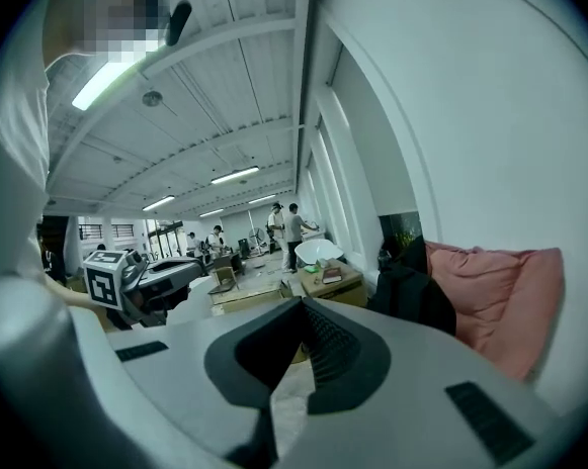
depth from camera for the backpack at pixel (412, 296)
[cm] Depth: 32.4 centimeters.
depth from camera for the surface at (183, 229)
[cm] Depth: 482.0 centimeters.
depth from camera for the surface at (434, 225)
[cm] Depth: 56.5 centimeters.
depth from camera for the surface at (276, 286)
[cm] Depth: 117.4 centimeters.
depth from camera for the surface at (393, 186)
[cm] Depth: 108.2 centimeters.
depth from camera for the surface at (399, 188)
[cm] Depth: 101.7 centimeters.
